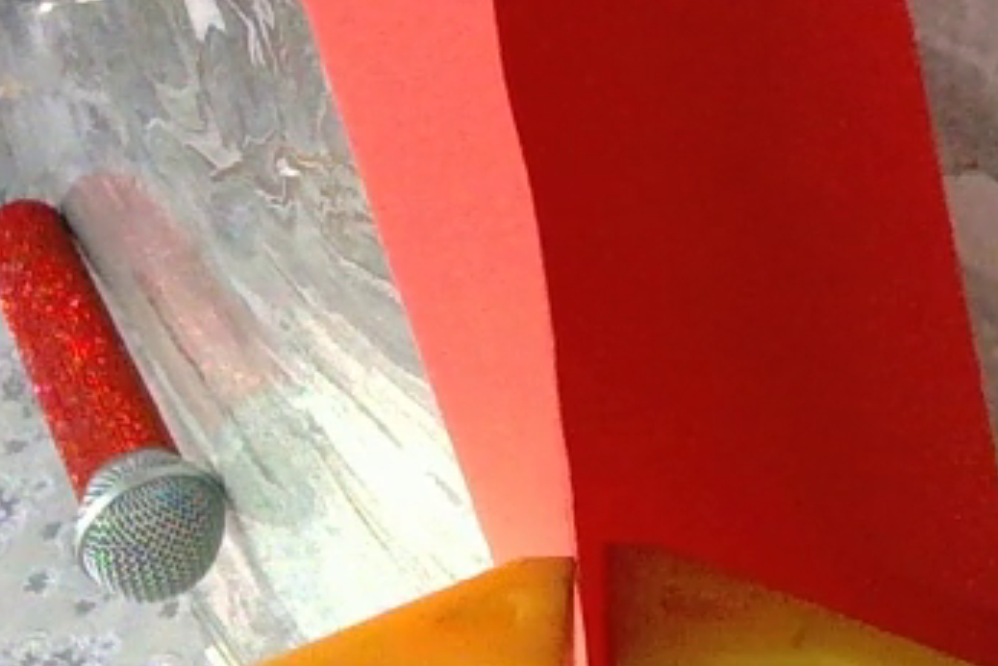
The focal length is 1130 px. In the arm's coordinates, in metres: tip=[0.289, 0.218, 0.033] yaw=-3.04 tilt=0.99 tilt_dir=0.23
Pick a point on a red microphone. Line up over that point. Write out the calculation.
Red microphone: at (85, 405)
Going straight down, the gripper lands at: (765, 501)
Offset right in the picture ≈ -0.327 m
Offset up in the picture ≈ -0.217 m, after correcting for the viewing angle (in raw pixels, the point is above the landing spot)
Picture right, in the arm's axes = (cos(yaw), sin(yaw)) = (cos(-3.04), sin(-3.04)) = (-0.995, -0.101)
Picture up, in the arm's axes = (-sin(yaw), cos(yaw)) = (0.101, -0.995)
Move = offset right × picture right + offset up × picture up = -0.327 × (-0.995, -0.101) + (-0.217) × (0.101, -0.995) = (0.303, 0.249) m
Goal = tip + move = (0.289, 0.218) + (0.303, 0.249) = (0.592, 0.467) m
Length of the move = √(0.303² + 0.249²) = 0.392 m
Lined up before the move (within 0.02 m)? 0.392 ≥ 0.02, so no
